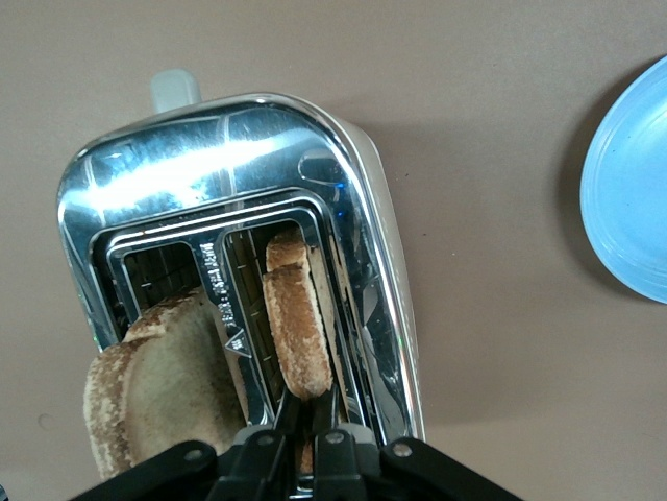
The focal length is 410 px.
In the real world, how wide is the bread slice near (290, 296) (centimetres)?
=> 1.9 centimeters
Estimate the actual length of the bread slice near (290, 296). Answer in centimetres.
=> 7.2 centimeters
